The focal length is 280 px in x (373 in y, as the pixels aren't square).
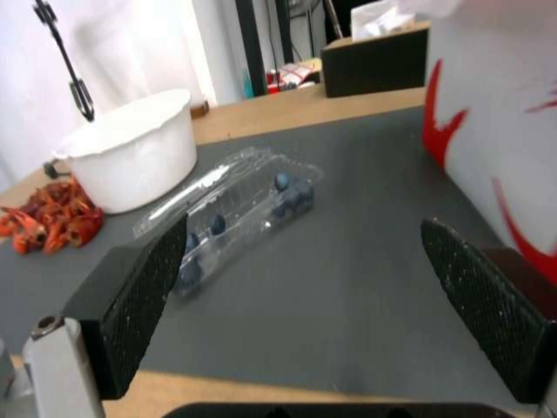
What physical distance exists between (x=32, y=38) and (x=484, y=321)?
115.7cm

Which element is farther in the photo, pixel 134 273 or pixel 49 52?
pixel 49 52

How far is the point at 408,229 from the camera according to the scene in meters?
0.282

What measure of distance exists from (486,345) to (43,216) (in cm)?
60.0

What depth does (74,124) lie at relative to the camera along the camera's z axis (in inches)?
36.77

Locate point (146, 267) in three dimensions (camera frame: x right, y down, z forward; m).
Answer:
(-0.040, 0.013, 0.086)

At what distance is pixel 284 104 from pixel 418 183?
405mm

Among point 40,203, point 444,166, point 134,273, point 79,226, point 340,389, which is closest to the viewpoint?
point 134,273

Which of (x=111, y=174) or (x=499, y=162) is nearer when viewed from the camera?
(x=499, y=162)

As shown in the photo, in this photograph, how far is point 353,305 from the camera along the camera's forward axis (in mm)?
237

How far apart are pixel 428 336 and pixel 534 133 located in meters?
0.119

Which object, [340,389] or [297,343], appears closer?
[340,389]

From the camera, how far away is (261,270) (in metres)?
0.293

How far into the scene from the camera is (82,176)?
1.394 ft

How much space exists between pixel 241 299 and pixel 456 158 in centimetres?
23.3

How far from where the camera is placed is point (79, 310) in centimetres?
6.9

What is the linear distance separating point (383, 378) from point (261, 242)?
171 mm

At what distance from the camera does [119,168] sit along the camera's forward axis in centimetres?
41.5

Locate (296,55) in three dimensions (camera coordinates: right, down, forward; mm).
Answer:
(105, -694, 1678)

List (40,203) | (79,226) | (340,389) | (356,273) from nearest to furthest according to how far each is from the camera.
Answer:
1. (340,389)
2. (356,273)
3. (79,226)
4. (40,203)

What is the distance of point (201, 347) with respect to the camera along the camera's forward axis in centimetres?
24.5

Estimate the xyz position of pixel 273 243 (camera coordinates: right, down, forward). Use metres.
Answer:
(-0.006, 0.027, 0.317)

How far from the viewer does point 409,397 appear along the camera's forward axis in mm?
179
